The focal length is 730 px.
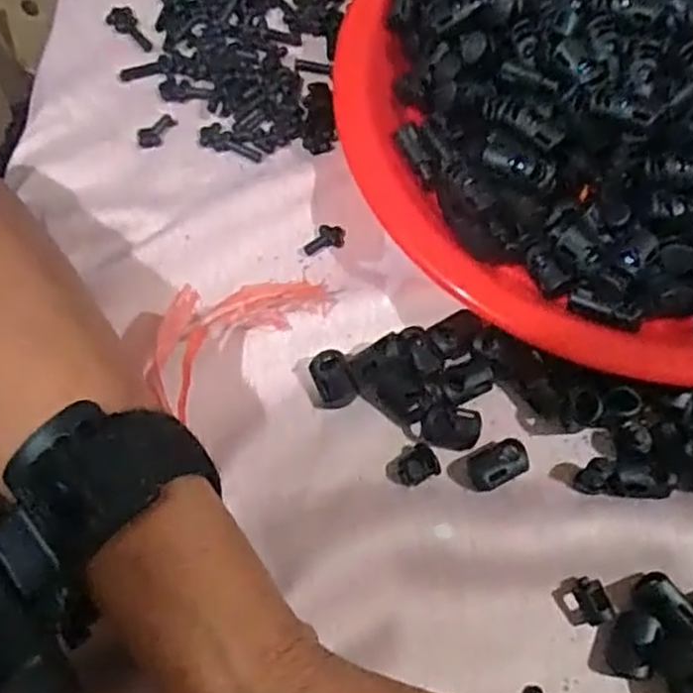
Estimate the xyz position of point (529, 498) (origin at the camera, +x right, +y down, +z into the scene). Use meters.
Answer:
(0.064, 0.053, 0.254)

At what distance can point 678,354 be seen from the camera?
0.255m

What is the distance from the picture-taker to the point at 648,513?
0.247 m

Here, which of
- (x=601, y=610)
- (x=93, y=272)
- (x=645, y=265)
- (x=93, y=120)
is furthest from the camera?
(x=93, y=120)

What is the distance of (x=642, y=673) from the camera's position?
0.225 metres

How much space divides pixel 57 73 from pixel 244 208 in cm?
11.5

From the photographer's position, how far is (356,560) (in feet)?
0.795

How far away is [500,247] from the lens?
0.932 feet

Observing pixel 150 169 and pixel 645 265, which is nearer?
pixel 645 265

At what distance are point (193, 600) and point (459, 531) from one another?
10.2 cm

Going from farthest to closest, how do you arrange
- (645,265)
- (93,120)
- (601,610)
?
(93,120)
(645,265)
(601,610)

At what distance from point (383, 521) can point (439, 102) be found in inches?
6.73

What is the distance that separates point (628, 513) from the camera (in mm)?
247

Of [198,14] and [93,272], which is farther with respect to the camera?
[198,14]

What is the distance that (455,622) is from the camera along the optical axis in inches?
9.28

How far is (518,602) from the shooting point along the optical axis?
0.784ft

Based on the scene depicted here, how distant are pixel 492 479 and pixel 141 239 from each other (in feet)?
0.541

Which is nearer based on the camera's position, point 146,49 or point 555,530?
point 555,530

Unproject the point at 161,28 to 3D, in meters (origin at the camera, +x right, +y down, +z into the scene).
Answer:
(-0.085, -0.146, 0.344)

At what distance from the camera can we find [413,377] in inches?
10.59

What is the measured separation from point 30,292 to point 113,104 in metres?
0.136

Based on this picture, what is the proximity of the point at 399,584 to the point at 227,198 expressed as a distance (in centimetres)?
16.5

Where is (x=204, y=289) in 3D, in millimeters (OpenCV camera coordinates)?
(-55, -22, 291)
